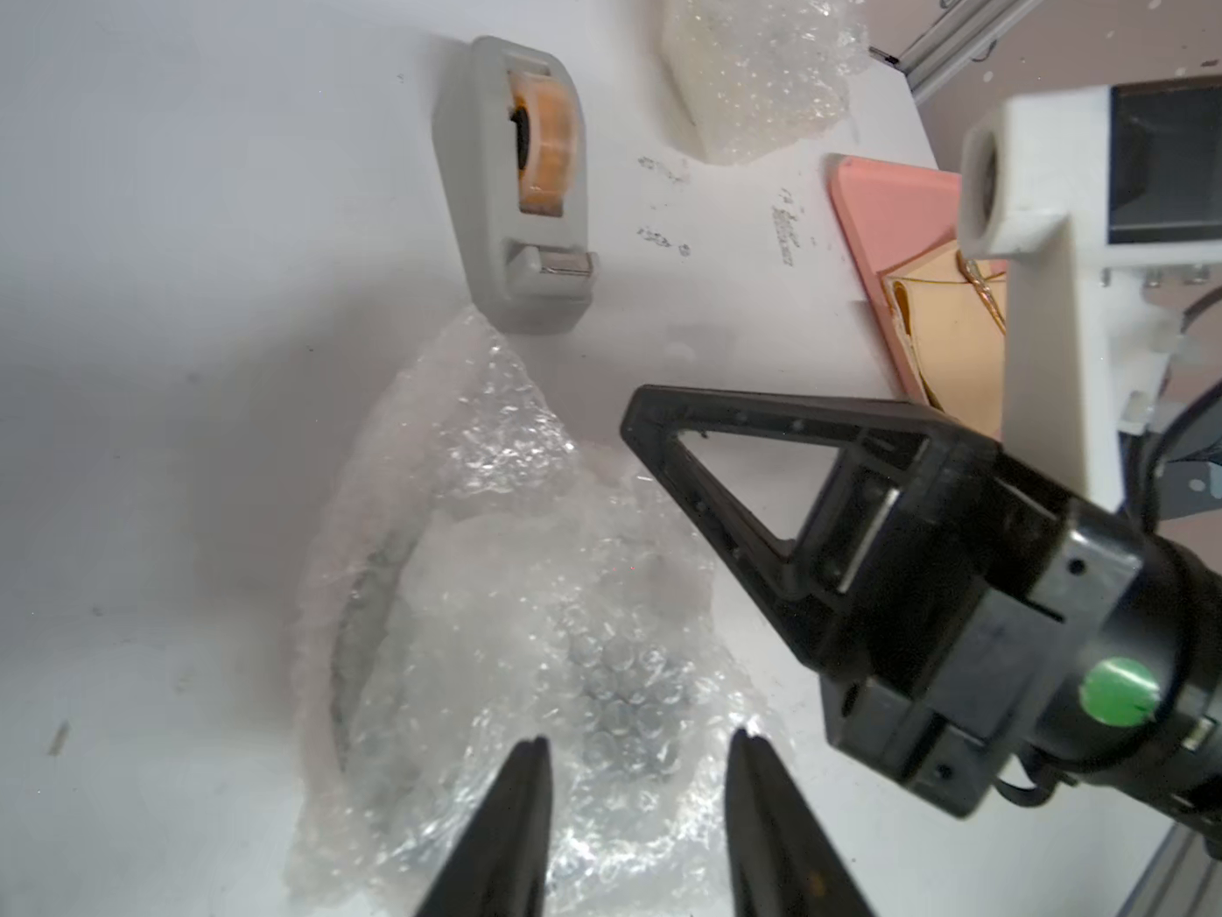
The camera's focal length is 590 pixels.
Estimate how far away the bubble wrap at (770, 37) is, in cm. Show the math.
Actual size ≈ 13.1 cm
Edge pixels: (662, 41), (866, 34)
Size in the image = sqrt((866 - 662)^2 + (41 - 34)^2) = 204 px
Depth = focal length * actual size / size in the image = 590 * 13.1 / 204 = 37.9 cm
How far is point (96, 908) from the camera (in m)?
0.157
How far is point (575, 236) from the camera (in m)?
0.275
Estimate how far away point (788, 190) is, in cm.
44.4
